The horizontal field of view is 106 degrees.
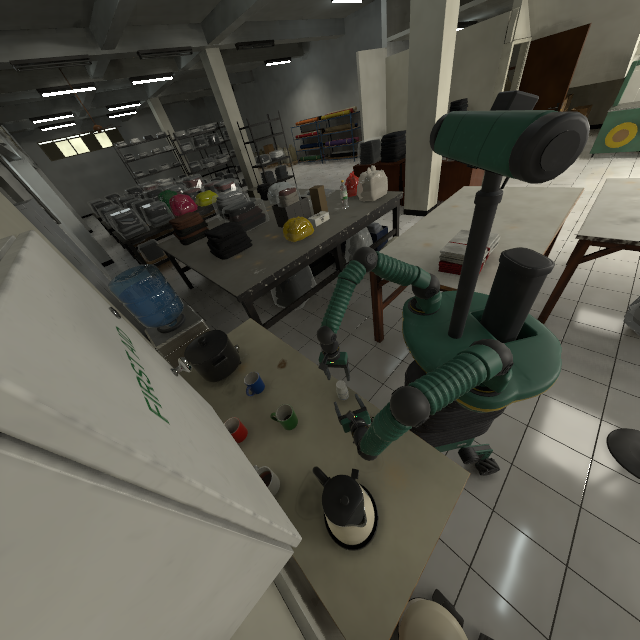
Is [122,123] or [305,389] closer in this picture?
[305,389]

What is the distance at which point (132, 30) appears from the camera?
483.1 cm

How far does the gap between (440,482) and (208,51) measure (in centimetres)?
937.5

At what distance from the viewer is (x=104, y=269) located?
549.1 cm

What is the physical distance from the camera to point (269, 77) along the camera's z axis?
1085.4 centimetres

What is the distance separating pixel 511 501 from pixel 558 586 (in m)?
0.322

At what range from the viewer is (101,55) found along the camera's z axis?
4723 mm

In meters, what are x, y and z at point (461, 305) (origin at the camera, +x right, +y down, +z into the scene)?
(0.474, -0.049, 0.795)

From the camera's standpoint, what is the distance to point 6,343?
0.338 feet

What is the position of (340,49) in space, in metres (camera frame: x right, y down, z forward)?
(0.714, -9.417, 8.253)

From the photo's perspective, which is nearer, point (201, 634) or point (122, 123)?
point (201, 634)

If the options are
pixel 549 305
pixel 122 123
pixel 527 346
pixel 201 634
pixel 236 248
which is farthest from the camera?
pixel 122 123

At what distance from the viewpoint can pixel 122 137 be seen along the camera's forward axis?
43.692 ft

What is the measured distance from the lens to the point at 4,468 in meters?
0.095

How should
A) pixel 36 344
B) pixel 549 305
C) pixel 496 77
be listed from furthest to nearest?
1. pixel 496 77
2. pixel 549 305
3. pixel 36 344

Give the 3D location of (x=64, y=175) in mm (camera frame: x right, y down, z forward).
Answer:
(-13348, -7549, 12384)

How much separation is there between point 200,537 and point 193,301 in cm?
410.5

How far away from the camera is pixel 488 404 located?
71.3cm

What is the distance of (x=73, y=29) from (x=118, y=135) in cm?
1212.3

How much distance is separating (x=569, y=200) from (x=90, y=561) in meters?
3.011

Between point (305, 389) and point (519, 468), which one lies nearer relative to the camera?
point (305, 389)

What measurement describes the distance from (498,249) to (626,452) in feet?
4.581

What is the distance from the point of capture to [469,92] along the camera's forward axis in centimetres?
456.9
